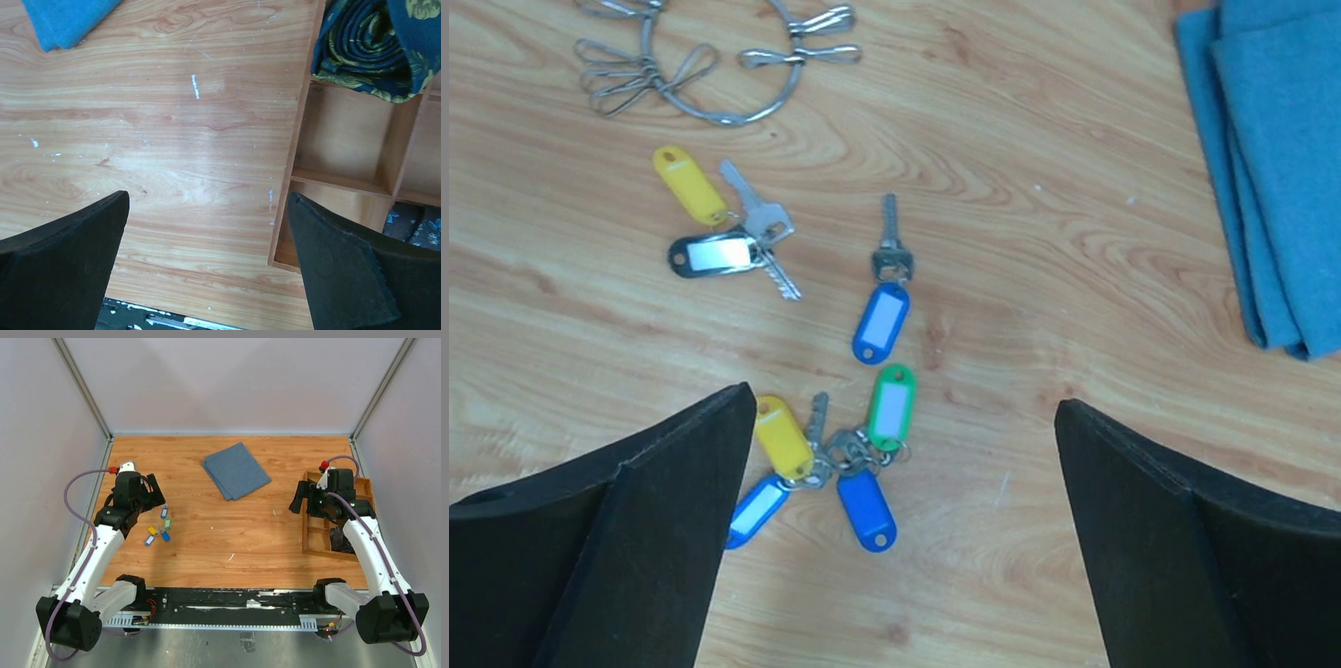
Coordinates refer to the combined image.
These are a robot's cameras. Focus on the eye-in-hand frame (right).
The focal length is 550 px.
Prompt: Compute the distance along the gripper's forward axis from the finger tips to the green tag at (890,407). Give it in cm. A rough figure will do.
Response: Around 9 centimetres

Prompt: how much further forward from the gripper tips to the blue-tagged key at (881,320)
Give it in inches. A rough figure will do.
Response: Around 5 inches

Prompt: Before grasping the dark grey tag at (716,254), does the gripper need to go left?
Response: Yes

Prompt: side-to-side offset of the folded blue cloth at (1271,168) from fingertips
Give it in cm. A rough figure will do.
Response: Right 24 centimetres

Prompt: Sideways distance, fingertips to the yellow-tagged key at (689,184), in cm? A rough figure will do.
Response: Left 12 centimetres

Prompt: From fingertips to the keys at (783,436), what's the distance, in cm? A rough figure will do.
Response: Around 16 centimetres

